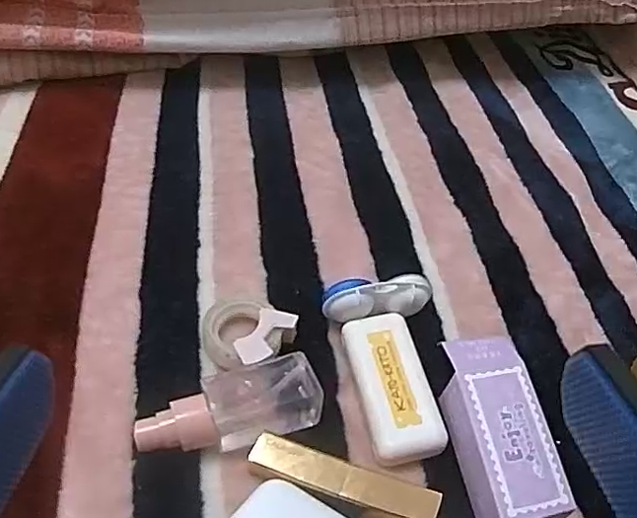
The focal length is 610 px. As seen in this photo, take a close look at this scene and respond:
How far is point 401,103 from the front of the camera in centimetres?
50.9

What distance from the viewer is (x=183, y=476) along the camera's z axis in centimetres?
26.5

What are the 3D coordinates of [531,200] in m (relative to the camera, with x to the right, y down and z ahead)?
(0.160, -0.041, 0.434)

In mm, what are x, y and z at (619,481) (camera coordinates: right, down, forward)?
(51, 39, 89)

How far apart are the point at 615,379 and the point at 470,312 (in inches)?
10.23

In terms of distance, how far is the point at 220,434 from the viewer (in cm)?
26.9

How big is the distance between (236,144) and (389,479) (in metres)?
0.273

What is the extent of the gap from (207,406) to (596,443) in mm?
199

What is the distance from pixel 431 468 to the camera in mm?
284

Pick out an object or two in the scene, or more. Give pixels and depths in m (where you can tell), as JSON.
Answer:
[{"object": "clear spray bottle", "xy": [247, 401]}, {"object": "yellow label", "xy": [391, 385], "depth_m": 0.300}, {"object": "purple box", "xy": [506, 438], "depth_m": 0.266}, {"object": "tape roll", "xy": [237, 329], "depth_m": 0.324}, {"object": "gold bar", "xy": [343, 483], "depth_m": 0.259}]

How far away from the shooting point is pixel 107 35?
0.444 meters

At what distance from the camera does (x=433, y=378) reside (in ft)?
1.051

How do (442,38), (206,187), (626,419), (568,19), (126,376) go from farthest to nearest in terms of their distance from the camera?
(442,38) > (568,19) > (206,187) > (126,376) > (626,419)

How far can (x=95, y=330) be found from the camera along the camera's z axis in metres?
0.310

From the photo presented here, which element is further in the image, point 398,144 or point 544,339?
point 398,144

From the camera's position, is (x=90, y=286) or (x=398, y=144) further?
(x=398, y=144)

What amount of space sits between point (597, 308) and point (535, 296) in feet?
0.146

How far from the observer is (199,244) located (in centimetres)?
36.6
